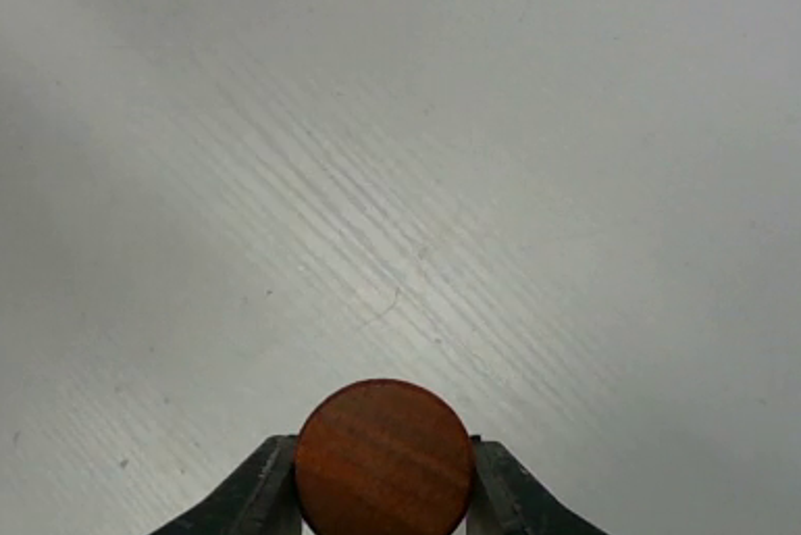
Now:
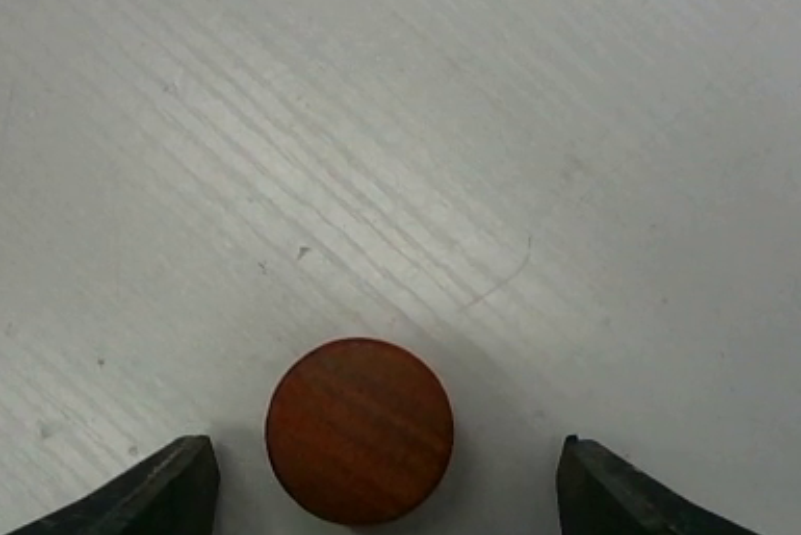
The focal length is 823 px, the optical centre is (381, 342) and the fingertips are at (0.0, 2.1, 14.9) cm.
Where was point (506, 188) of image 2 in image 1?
[383, 259]
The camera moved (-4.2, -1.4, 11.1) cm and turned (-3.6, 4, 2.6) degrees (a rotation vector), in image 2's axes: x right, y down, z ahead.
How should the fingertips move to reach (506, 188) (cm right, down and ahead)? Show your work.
Same point in image 1: (383, 259)
Lens distortion: small
With the camera's turn undone = (383, 259) rotated by (3.6, -4, -2.6) degrees = (320, 207)
Shift in x = 320 - 506 = -186 px
Pixels from centre = 320 - 381 = -61 px
Depth = (focal length * move right - pixels from centre * move ahead) / shift = (823 * (-4.2) - (-61) * 11.1) / (-186) = (-3456.6 - (-677.1)) / (-186) = -2779.5 / (-186) = 14.9 cm
Right of the camera = (x - centre x) * depth / focal length = (506 - 381) * 14.9 / 823 = 2.3 cm
Down from the camera = (y - centre y) * depth / focal length = (188 - 342) * 14.9 / 823 = -2.8 cm
Offset = (right, down, depth) - fingertips = (2.3, -2.8, 14.9) - (0.0, 2.1, 14.9) = (2.3, -4.9, 0.0) cm
If I closed now, would that point be between the fingertips? no
